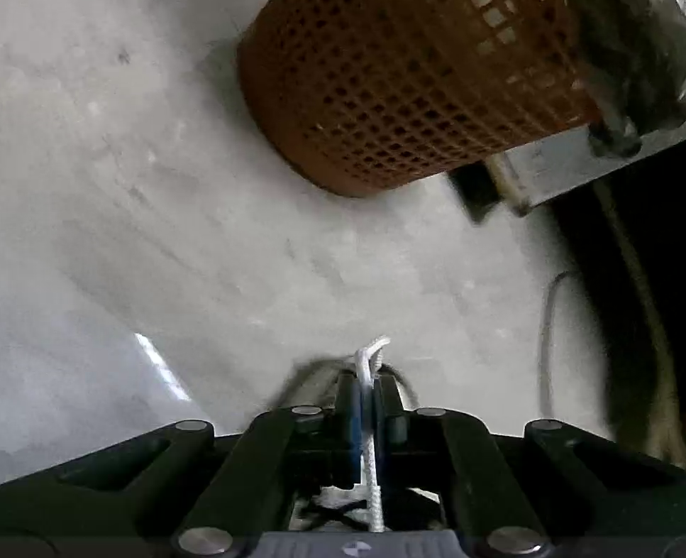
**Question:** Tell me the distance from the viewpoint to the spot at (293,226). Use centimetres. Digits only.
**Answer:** 36.9

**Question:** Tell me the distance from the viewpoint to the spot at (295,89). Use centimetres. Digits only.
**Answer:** 33.7

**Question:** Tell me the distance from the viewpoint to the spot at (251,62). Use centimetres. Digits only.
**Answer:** 35.9

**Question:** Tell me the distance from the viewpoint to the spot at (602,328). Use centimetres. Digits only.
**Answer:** 84.0

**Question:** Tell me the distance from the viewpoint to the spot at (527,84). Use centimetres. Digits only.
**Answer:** 27.7

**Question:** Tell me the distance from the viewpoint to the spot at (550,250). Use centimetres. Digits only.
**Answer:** 74.8

